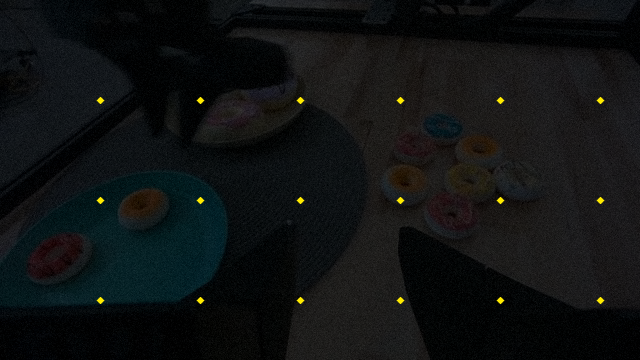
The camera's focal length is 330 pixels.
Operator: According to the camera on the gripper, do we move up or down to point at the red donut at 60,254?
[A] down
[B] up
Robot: [A]
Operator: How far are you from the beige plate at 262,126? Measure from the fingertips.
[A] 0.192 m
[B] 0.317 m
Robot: [B]
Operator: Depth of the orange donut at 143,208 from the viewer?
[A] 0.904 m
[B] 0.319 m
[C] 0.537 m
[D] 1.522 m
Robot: [B]
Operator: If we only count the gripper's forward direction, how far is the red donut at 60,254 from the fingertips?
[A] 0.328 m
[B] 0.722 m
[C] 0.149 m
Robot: [C]
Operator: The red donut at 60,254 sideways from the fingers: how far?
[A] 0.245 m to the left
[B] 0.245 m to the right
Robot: [A]
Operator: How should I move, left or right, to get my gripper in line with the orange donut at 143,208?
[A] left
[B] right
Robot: [A]
